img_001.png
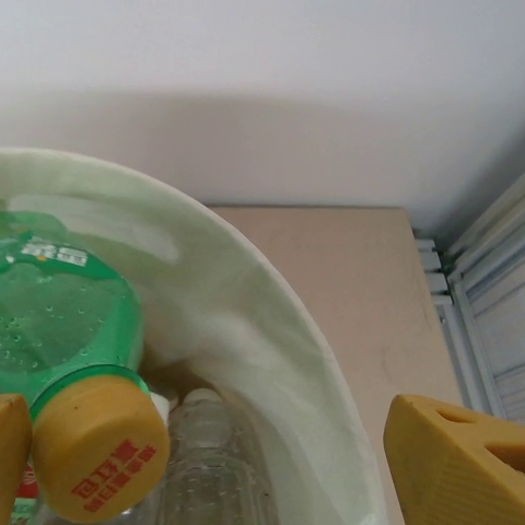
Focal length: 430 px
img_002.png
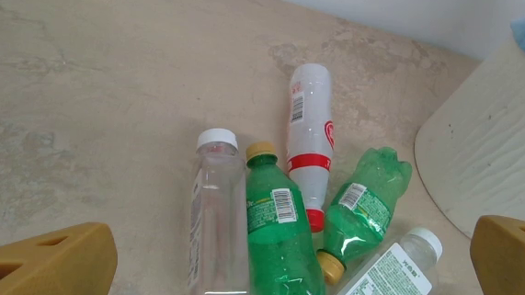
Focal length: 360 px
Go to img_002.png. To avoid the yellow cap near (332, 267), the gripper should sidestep left.
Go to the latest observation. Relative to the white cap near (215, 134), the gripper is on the right.
